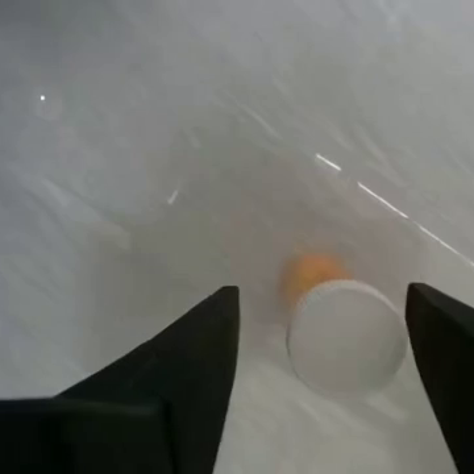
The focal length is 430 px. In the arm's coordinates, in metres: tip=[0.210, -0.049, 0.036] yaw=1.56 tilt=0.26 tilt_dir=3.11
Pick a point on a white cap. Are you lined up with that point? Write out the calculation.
White cap: at (348, 336)
Where the gripper would land: (331, 308)
Error right in the image ~ 0.002 m
Error up in the image ~ -0.003 m
Image right, in the arm's axes = (cos(yaw), sin(yaw)) = (cos(1.56), sin(1.56)) = (0.011, 1.000)
Image up, in the arm's axes = (-sin(yaw), cos(yaw)) = (-1.000, 0.011)
Move = error right * image right + error up * image up = 0.002 * (0.011, 1.000) + (-0.003) * (-1.000, 0.011) = (0.003, 0.002) m
Goal = tip + move = (0.210, -0.049) + (0.003, 0.002) = (0.213, -0.047) m
Distance to move = sqrt(0.003**2 + 0.002**2) = 0.004 m
Lined up (within 0.02 m)? 0.004 < 0.02, so yes
